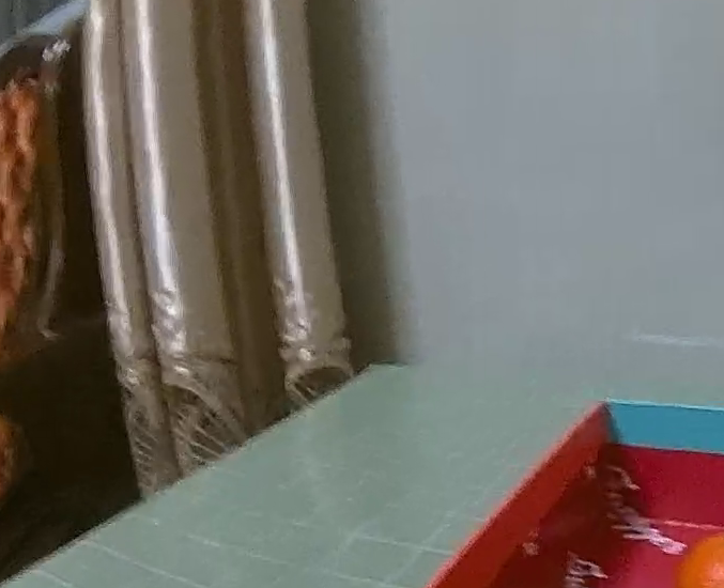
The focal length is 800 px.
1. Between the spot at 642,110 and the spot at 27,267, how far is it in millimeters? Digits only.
595
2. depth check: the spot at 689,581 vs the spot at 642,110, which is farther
spot at 642,110
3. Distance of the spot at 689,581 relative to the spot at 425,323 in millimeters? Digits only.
480
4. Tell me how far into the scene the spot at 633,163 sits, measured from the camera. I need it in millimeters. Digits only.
567
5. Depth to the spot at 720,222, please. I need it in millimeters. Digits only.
533
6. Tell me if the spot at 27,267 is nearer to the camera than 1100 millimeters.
yes
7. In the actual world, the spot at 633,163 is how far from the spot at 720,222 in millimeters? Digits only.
79
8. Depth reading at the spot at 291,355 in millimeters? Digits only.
700
